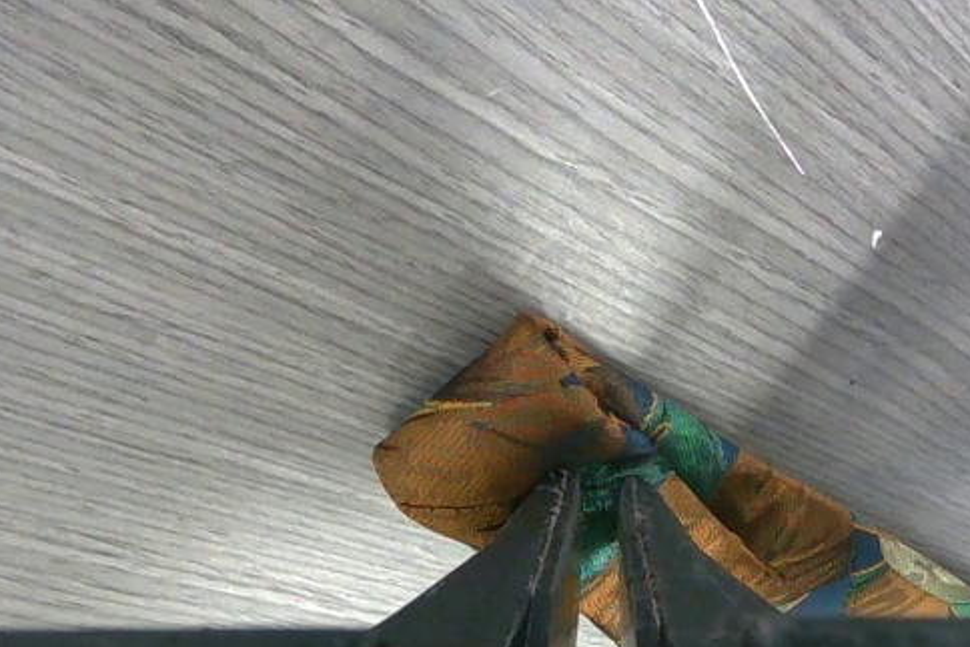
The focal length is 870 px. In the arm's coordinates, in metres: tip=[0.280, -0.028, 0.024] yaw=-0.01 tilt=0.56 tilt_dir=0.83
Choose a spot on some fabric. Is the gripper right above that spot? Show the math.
Fabric: pixel (542, 411)
Spot straight below the gripper: (567, 455)
Gap right in the picture ≈ -0.010 m
Gap up in the picture ≈ 0.020 m
Picture right, in the arm's axes = (cos(yaw), sin(yaw)) = (cos(-0.01), sin(-0.01)) = (1.000, -0.010)
Picture up, in the arm's axes = (-sin(yaw), cos(yaw)) = (0.010, 1.000)
Move = gap right · picture right + gap up · picture up = -0.010 · (1.000, -0.010) + 0.020 · (0.010, 1.000) = (-0.010, 0.020) m
Target = tip + move = (0.280, -0.028) + (-0.010, 0.020) = (0.270, -0.008) m
Length of the move = √((-0.010)² + 0.020²) = 0.022 m
Lined up (within 0.02 m)? 0.022 ≥ 0.02, so no
